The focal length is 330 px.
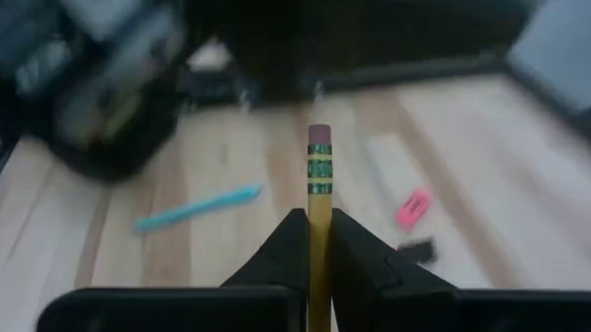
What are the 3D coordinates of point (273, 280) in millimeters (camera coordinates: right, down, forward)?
(-4, 21, 62)

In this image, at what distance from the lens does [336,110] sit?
1.560ft

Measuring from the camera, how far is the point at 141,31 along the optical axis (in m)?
0.096

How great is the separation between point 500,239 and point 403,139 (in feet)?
0.532

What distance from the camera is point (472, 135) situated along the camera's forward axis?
43.6 centimetres

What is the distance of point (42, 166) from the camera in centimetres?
39.7

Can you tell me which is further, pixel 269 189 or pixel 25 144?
pixel 25 144

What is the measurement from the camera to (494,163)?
40.2cm

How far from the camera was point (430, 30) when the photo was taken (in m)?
0.085

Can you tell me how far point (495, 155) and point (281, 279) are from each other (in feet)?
1.411

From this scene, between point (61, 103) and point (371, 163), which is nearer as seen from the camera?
point (61, 103)

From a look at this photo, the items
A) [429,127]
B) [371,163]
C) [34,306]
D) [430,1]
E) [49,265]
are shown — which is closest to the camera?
[430,1]

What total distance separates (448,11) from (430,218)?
30.0 cm

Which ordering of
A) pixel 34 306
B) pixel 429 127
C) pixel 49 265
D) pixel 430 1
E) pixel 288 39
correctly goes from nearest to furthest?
pixel 430 1 < pixel 288 39 < pixel 34 306 < pixel 49 265 < pixel 429 127

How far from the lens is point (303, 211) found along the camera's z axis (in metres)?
0.104

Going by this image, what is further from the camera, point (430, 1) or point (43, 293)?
point (43, 293)

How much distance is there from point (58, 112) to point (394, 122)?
0.418 meters

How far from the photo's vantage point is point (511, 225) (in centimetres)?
34.1

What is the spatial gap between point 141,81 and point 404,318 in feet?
0.314

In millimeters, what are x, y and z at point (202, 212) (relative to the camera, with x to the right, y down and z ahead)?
(-100, 49, 350)

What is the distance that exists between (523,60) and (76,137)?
62.7 cm

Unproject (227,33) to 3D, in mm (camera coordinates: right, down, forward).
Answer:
(-21, -41, 101)

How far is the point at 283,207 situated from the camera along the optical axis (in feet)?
1.169
